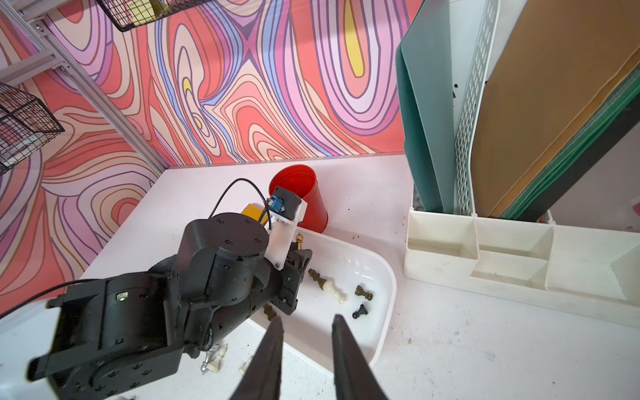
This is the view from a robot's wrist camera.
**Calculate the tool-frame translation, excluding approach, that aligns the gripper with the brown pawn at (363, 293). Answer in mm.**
Move 88 millimetres right and 207 millimetres down.

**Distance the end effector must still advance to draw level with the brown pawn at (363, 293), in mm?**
About 204 millimetres, forward only.

